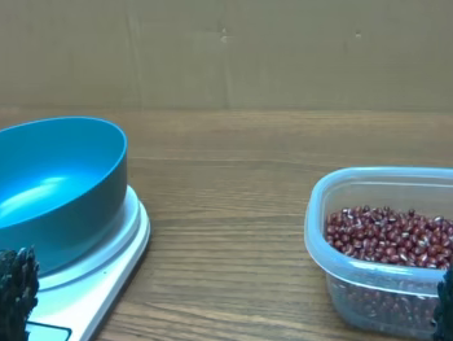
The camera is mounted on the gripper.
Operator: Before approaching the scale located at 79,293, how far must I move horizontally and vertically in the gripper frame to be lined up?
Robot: 12.3 centimetres left / 17.7 centimetres down
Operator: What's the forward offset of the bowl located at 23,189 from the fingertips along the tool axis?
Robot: 25.8 centimetres
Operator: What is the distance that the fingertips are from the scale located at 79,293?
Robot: 26.6 centimetres
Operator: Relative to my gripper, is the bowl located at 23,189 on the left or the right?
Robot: Left
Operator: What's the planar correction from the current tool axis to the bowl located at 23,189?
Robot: 21.0 centimetres left / 15.4 centimetres down
